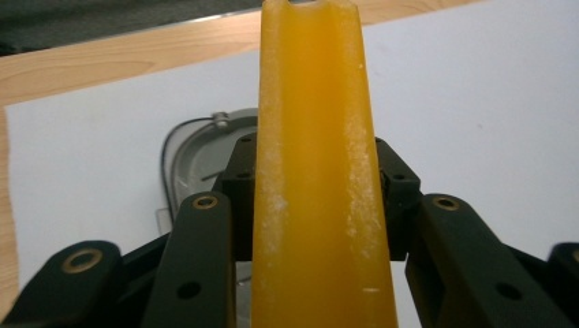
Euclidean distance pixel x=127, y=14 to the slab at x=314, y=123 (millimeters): 1211
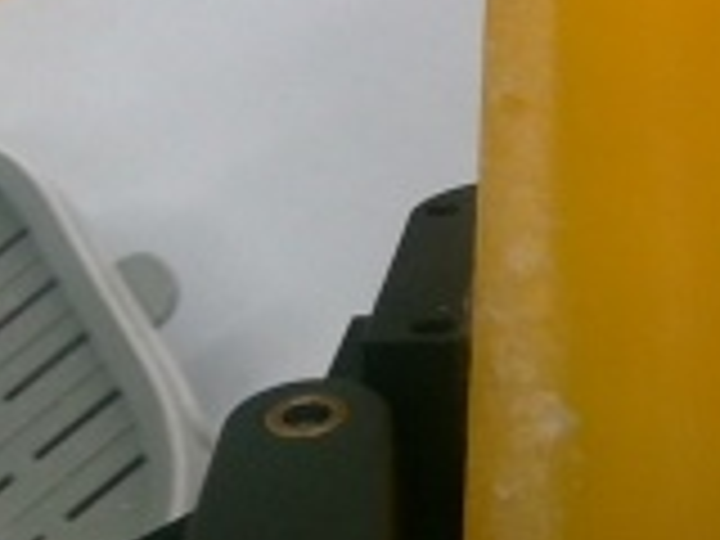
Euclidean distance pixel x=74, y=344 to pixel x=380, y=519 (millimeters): 182
